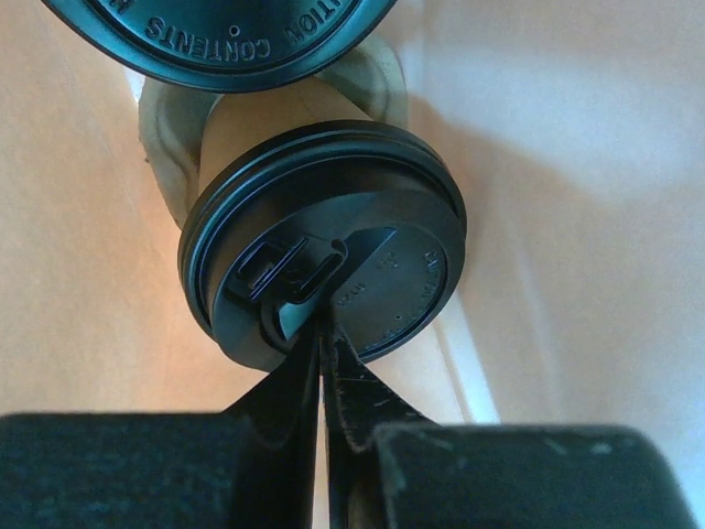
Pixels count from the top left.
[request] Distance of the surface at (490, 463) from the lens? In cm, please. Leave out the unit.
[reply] 3.2
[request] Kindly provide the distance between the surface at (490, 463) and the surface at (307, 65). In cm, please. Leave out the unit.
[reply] 11.6
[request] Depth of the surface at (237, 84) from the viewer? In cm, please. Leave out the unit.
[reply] 12.2
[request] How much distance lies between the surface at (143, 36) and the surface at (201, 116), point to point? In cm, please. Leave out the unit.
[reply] 6.5
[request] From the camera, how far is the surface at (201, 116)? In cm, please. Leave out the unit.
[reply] 17.2
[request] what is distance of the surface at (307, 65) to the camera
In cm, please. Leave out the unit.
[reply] 12.5
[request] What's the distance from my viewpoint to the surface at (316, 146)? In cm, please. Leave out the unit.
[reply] 12.9
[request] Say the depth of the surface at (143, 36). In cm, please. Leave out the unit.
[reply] 10.8
